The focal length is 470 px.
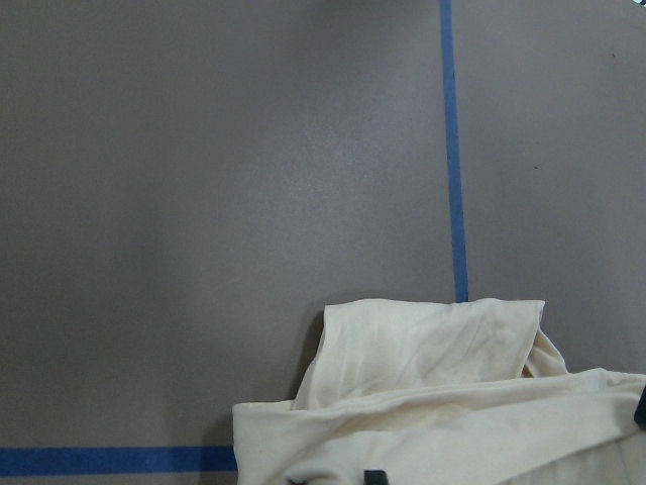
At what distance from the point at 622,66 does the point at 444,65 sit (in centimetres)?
20.9

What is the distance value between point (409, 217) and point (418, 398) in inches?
4.07

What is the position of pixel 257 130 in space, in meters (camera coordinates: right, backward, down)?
(-0.035, -0.253, -0.062)

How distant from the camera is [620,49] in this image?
42.3cm

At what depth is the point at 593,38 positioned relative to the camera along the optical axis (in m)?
0.41

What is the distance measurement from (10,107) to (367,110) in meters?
0.18

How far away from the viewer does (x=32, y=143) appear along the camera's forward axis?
0.21 meters

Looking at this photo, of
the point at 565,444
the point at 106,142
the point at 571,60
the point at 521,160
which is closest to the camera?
the point at 106,142

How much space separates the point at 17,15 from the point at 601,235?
38.5 cm

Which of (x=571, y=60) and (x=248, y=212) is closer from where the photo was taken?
(x=248, y=212)

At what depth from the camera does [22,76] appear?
21.1cm

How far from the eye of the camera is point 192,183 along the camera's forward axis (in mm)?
231

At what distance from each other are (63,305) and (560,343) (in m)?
0.29

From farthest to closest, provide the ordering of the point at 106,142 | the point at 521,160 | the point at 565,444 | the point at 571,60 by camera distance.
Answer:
the point at 571,60, the point at 521,160, the point at 565,444, the point at 106,142

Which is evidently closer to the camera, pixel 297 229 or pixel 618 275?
pixel 297 229

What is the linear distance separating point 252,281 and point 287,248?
0.03 metres

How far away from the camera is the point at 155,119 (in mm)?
232

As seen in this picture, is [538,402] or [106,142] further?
[538,402]

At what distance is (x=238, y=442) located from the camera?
19.2 centimetres

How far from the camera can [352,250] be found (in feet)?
0.85

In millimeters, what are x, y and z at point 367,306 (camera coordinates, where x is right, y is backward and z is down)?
(23, -243, 32)

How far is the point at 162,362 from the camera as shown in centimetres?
20.4

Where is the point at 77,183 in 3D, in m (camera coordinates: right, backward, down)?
(-0.110, -0.210, -0.028)
